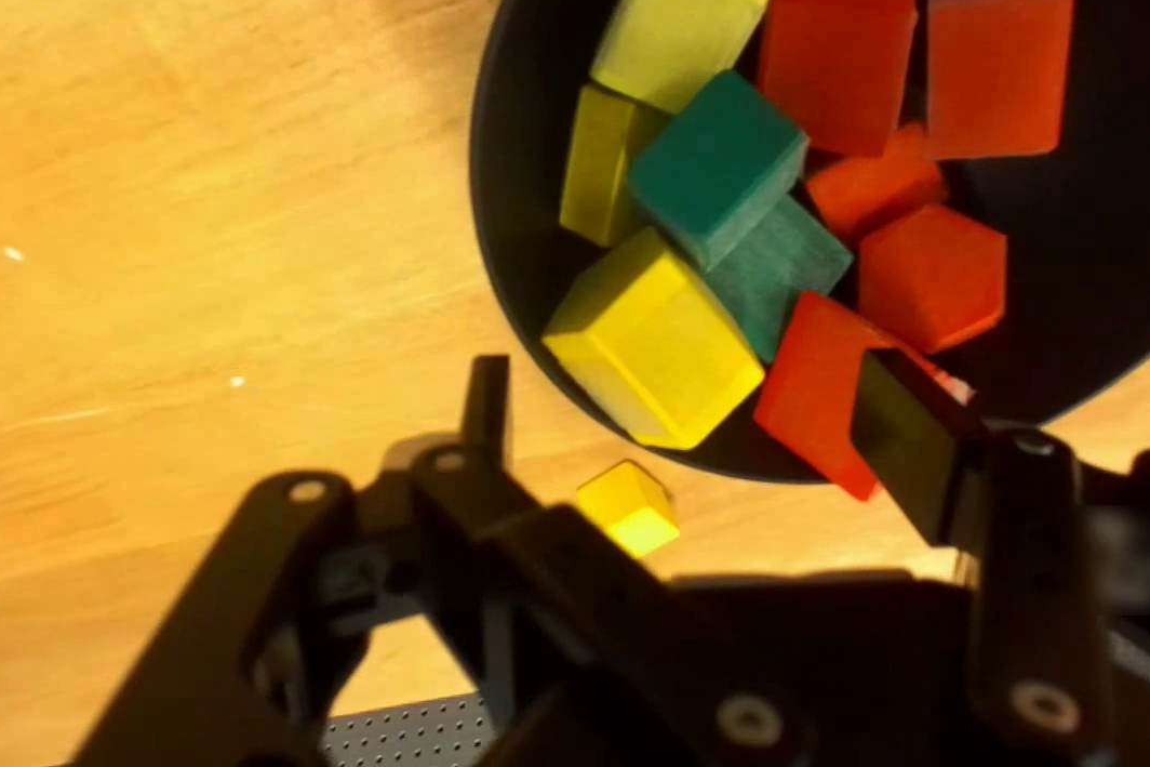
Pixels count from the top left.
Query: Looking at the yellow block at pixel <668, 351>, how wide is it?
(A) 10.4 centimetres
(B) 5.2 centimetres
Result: (B)
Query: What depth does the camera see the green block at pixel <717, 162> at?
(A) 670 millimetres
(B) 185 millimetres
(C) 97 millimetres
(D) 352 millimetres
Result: (B)
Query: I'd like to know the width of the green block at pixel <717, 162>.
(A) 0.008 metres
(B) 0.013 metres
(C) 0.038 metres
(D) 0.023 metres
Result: (C)
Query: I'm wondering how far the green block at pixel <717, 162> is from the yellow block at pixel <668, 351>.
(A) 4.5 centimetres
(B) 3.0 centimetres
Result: (A)
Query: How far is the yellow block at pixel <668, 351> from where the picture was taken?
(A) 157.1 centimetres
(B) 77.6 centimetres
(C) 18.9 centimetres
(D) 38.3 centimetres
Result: (C)
